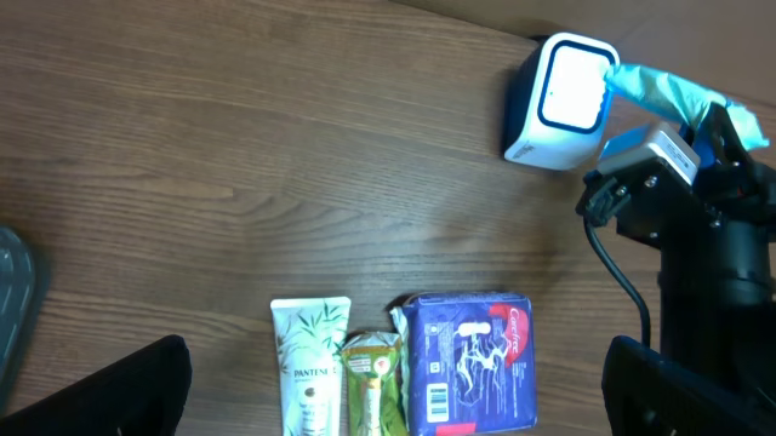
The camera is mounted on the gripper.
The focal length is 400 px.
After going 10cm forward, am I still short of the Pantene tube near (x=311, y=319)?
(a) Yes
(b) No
(a) Yes
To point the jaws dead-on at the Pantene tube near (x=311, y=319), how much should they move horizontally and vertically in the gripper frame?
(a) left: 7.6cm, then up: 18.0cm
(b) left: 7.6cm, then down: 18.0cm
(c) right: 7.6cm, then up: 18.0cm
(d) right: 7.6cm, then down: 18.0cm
(b) left: 7.6cm, then down: 18.0cm
